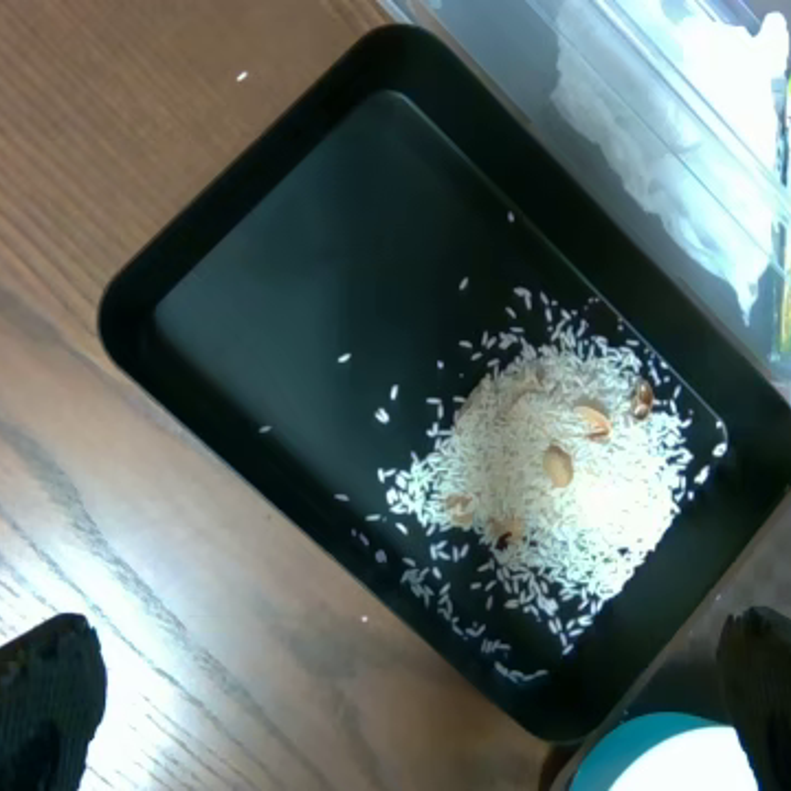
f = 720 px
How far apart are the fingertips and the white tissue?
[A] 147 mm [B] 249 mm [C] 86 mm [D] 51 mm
[B]
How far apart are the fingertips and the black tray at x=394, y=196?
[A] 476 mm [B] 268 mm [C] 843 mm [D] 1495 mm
[B]
